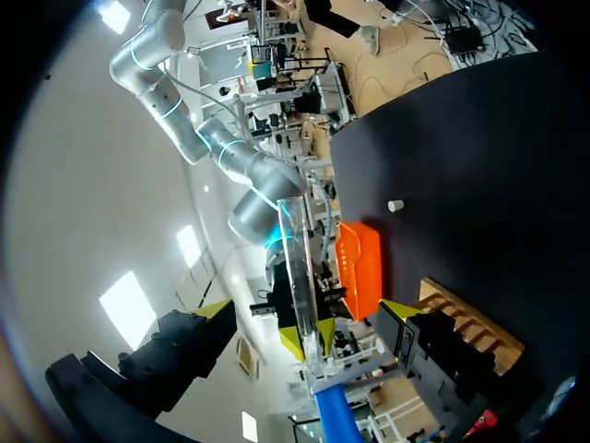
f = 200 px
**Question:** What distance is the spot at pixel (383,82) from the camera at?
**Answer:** 44.5in

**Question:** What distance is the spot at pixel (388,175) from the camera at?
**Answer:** 14.7in

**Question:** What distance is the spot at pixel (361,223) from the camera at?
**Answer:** 21.4in

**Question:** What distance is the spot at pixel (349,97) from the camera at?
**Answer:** 67.4in

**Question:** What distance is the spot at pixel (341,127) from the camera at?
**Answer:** 81.9in

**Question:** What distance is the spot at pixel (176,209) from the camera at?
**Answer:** 106.8in

